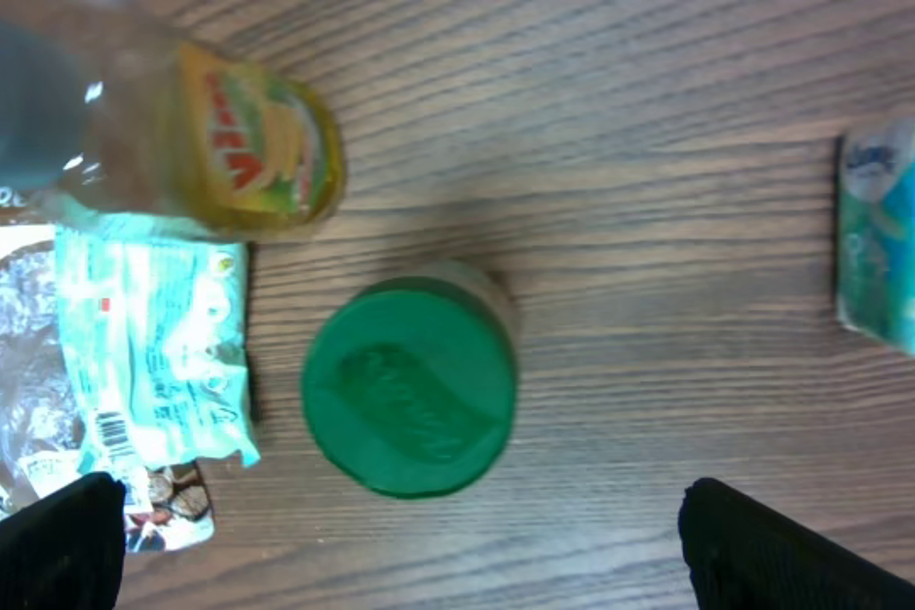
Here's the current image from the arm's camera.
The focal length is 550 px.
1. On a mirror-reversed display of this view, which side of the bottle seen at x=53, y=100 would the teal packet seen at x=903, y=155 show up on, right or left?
left
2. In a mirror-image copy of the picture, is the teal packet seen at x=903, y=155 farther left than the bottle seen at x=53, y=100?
yes
